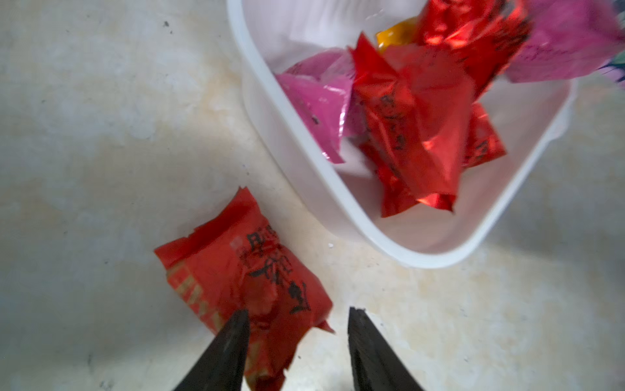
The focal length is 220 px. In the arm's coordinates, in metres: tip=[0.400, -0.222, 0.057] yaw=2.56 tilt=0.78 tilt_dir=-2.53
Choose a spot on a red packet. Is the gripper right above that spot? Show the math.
Red packet: at (413, 87)
Spot straight below the gripper: (303, 319)
Error right in the picture: about 0.041 m
Error up in the picture: about 0.095 m
Picture right, in the arm's axes = (cos(yaw), sin(yaw)) = (cos(2.56), sin(2.56)) = (-0.836, 0.549)
Picture up, in the arm's axes = (-sin(yaw), cos(yaw)) = (-0.549, -0.836)
Move = error right * picture right + error up * picture up = 0.041 * (-0.836, 0.549) + 0.095 * (-0.549, -0.836) = (-0.086, -0.057) m
New position = tip + move = (0.400, -0.222) + (-0.086, -0.057) = (0.314, -0.279) m
Distance to move = sqrt((-0.086)^2 + (-0.057)^2) = 0.103 m
Lined up (within 0.02 m)? 0.103 >= 0.02, so no
